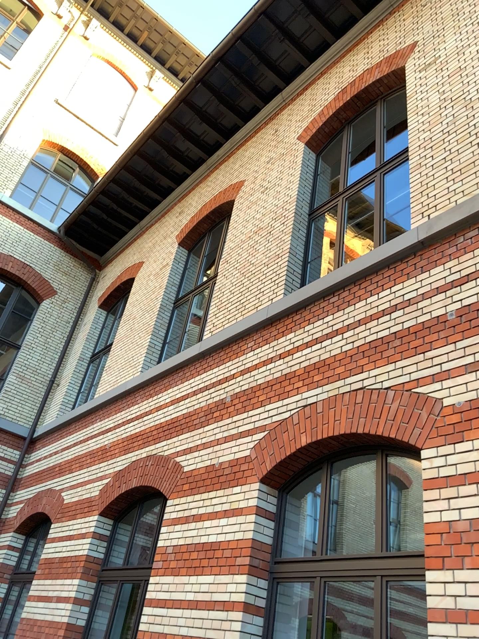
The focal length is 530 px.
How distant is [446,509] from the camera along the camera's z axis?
11.0 feet

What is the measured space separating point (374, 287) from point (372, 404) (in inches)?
46.6

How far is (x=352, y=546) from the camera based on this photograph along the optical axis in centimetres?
422

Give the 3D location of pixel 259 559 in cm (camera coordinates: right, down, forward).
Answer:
(18, 210, 452)

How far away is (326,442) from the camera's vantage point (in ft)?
14.9

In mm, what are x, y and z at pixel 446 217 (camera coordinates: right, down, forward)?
(1755, -809, 4473)

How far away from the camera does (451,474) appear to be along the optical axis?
3.41 meters

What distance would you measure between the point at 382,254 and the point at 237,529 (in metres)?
2.85

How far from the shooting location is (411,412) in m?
3.95

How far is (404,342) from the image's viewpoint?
4.36m

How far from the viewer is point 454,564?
10.3 feet

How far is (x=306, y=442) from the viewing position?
4660 mm

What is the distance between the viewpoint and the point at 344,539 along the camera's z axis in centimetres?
430

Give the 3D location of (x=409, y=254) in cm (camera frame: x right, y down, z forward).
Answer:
(155, -53, 483)

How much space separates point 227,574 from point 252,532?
21.1 inches
